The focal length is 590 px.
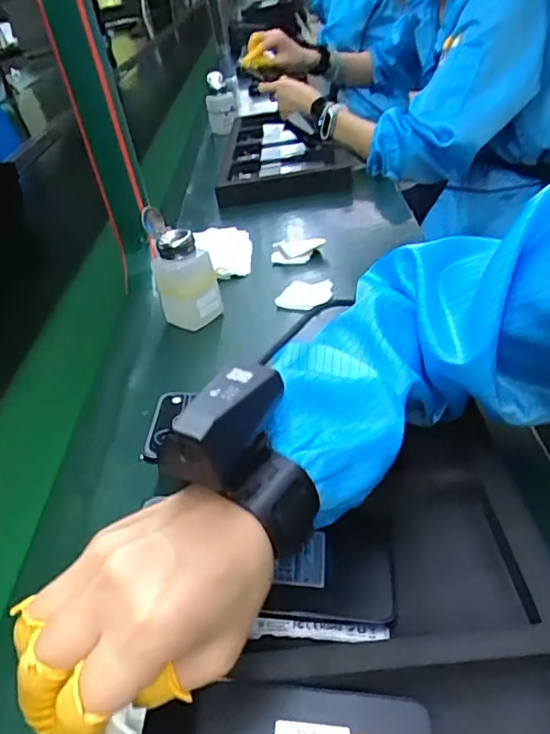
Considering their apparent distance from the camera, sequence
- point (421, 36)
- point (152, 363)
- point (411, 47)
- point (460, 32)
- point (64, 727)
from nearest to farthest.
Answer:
point (64, 727) → point (152, 363) → point (460, 32) → point (421, 36) → point (411, 47)

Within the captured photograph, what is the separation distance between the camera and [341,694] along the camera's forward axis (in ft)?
0.965

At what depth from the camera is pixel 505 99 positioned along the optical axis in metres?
0.816

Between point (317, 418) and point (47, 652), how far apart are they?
15.8 centimetres

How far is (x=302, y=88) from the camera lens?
3.544 ft

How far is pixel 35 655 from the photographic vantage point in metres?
0.223

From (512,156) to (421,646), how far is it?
86.1 cm

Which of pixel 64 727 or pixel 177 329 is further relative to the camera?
pixel 177 329

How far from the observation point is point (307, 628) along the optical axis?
336 millimetres

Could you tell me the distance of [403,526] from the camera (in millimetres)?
376

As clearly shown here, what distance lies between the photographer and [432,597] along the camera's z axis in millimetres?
331

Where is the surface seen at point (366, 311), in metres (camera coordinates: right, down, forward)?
(0.056, -0.034, 0.359)

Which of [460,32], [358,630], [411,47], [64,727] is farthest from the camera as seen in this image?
[411,47]

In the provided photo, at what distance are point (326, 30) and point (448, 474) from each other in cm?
148.2

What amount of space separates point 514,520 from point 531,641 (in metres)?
0.084

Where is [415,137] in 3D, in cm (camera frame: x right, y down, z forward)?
(20.2, -33.0, 85.0)

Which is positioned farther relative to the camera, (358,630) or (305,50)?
(305,50)

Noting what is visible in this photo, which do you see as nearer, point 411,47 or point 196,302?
point 196,302

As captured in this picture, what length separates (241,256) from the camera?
83.3 centimetres

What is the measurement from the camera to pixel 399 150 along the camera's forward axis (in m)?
0.863

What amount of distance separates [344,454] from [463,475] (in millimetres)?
134

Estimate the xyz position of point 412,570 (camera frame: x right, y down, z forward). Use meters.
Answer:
(0.082, 0.121, 0.350)

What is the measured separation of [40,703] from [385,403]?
0.202 meters
